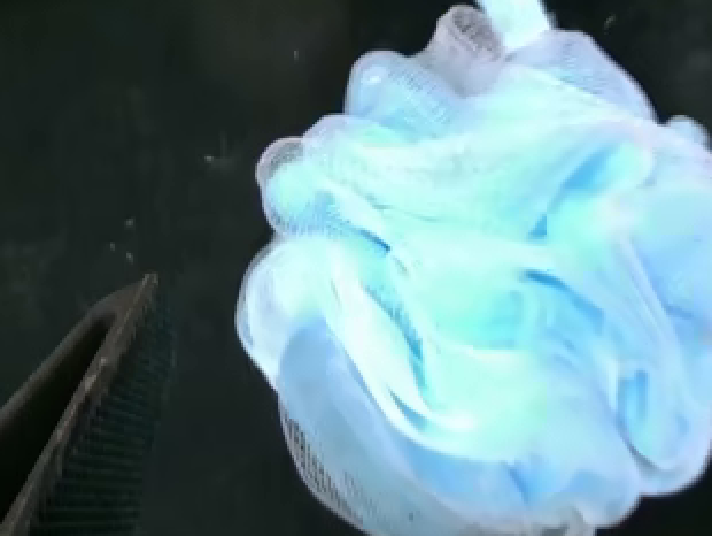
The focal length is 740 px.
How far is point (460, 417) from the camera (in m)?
0.162
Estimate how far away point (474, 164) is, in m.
0.160
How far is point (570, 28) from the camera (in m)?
0.240
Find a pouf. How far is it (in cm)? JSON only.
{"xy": [492, 341], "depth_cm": 16.0}
